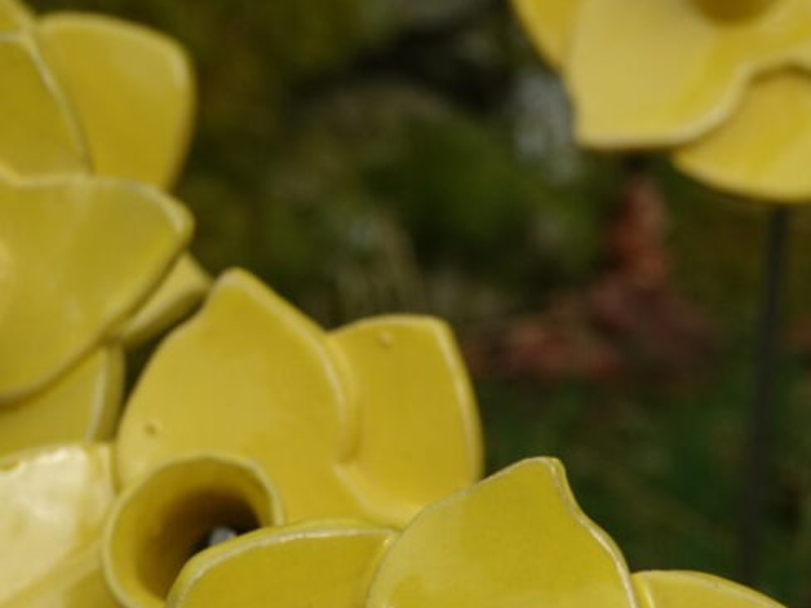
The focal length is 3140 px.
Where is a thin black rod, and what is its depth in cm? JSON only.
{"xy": [765, 397], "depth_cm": 66.4}
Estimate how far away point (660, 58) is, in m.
0.613
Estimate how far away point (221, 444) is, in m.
0.541
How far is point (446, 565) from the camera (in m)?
0.488
